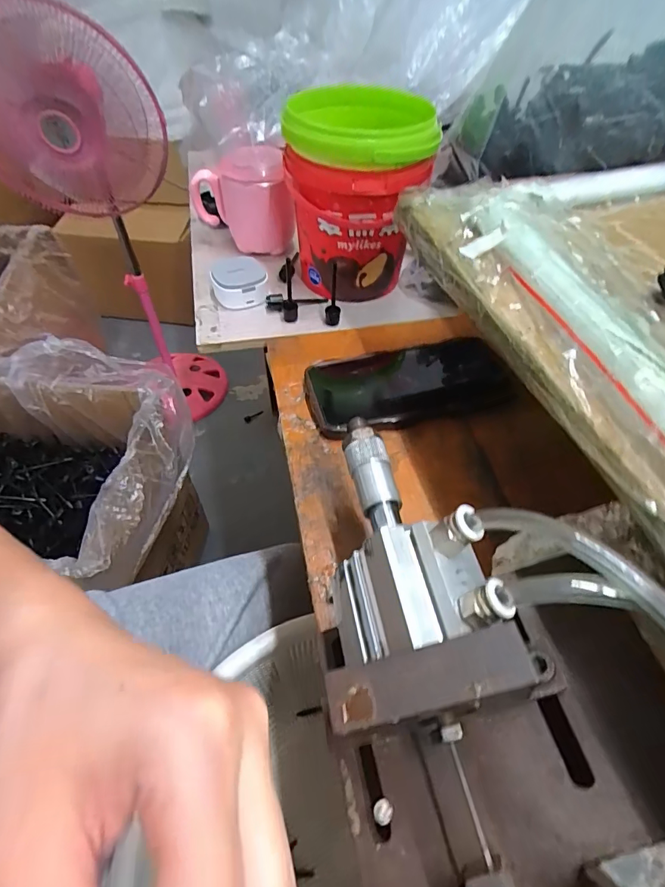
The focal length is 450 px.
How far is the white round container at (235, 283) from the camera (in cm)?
46.0
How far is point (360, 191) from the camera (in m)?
0.373
